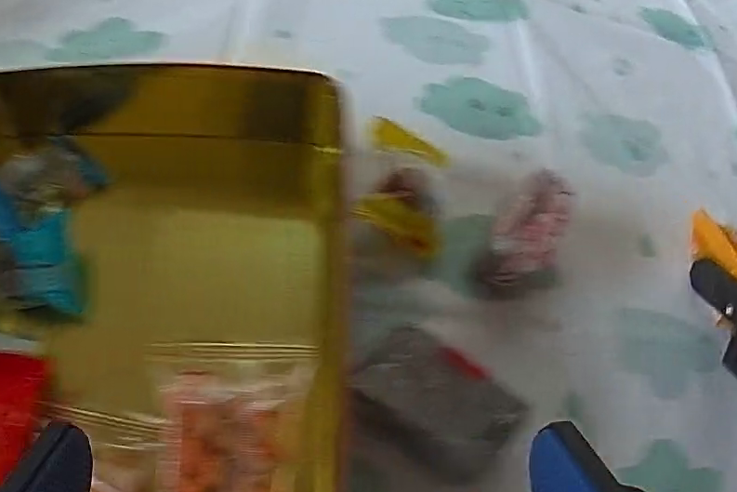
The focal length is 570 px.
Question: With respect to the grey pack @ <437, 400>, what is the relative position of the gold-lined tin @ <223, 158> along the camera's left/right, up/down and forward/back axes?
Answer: 8.6 cm left, 9.8 cm up and 7.2 cm forward.

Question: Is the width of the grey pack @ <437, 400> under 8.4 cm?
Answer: Yes.

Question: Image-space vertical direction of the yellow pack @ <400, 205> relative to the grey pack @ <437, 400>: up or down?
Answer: Up.

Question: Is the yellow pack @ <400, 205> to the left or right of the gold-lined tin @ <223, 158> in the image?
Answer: Right.

